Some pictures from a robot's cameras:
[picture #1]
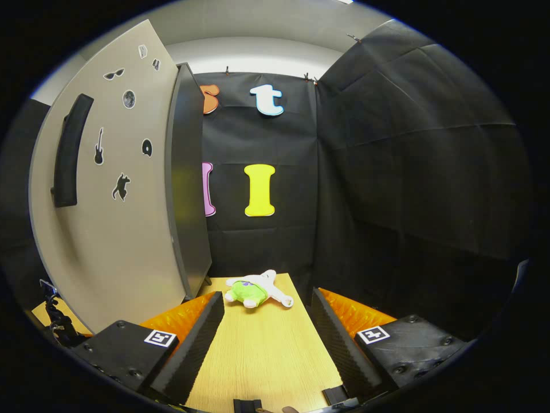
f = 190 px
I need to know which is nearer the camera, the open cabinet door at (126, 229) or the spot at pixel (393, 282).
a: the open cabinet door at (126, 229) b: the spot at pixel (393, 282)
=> a
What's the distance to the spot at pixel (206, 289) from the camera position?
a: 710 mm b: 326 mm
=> a
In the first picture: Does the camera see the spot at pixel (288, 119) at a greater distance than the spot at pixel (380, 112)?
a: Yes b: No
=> a
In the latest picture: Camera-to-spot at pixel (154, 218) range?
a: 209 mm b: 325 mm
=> b
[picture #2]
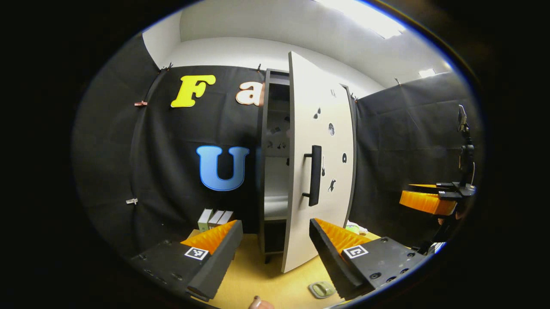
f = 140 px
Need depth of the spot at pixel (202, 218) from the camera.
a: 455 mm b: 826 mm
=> a
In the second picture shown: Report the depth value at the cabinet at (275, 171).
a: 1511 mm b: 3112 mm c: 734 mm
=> c
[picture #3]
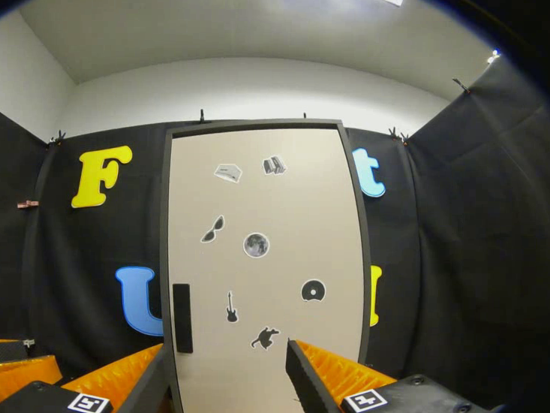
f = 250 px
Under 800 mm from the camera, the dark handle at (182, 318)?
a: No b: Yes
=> b
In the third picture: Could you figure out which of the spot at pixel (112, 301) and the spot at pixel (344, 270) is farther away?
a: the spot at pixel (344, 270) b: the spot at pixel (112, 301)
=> b
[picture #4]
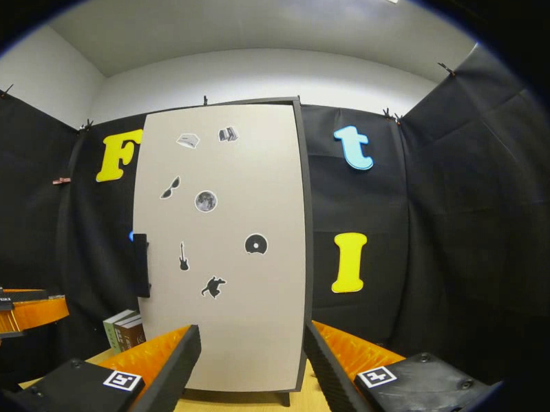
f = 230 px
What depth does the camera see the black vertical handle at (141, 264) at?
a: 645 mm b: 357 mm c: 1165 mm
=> b
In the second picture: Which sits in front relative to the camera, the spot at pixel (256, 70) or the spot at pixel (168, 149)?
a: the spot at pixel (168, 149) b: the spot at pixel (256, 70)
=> a
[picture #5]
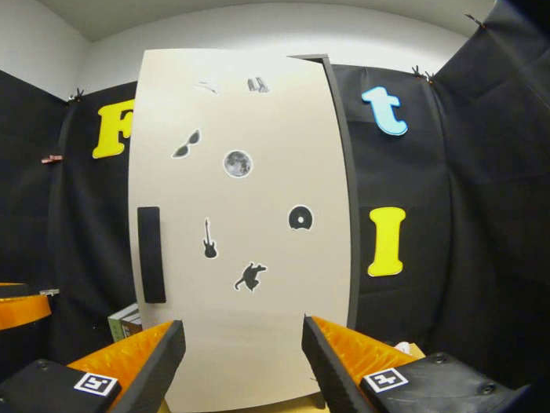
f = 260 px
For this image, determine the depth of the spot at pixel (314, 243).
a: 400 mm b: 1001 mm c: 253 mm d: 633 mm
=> a
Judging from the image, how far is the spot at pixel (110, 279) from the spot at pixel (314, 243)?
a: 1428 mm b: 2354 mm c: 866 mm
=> c
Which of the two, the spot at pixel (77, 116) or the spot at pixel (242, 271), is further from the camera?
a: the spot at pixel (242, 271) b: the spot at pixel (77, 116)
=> b
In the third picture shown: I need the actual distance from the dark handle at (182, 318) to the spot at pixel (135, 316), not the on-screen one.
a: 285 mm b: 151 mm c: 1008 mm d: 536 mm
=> d
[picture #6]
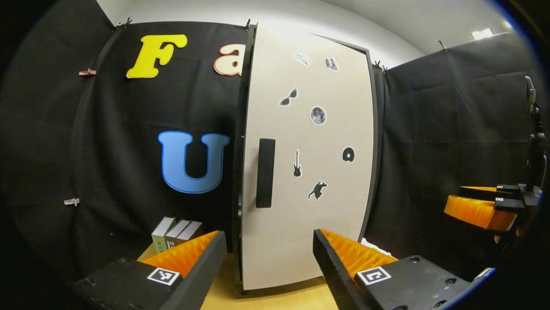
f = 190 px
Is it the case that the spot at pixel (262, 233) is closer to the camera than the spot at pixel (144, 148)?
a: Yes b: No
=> a
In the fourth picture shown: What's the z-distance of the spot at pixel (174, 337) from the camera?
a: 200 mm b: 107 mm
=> b
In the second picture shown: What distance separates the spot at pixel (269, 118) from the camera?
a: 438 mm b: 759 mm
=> b
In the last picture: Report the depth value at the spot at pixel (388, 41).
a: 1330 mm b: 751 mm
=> a
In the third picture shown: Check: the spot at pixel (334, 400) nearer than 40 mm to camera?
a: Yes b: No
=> b
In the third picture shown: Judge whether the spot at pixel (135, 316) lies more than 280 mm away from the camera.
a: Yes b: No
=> a
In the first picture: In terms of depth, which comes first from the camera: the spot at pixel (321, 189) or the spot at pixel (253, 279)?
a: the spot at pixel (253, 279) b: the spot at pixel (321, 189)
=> a
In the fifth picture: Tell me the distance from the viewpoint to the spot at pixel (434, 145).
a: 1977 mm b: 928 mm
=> b
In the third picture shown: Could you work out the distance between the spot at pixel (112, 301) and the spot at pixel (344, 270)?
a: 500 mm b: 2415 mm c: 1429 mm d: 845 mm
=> d
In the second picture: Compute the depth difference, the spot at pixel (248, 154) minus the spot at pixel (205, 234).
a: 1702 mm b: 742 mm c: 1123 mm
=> b
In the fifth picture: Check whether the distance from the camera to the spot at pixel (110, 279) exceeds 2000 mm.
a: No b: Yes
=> a
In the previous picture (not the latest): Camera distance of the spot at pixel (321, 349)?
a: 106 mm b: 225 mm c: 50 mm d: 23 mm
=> a
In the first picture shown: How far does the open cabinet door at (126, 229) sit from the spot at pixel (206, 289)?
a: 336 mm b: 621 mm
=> b
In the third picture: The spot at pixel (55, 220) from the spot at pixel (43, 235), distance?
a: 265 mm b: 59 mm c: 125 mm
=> c
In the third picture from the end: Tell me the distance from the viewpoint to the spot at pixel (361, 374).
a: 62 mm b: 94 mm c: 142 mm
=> a
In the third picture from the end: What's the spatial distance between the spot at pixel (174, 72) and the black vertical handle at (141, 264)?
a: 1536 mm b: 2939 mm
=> a
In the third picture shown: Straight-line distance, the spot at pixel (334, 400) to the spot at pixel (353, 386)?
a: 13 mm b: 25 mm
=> a
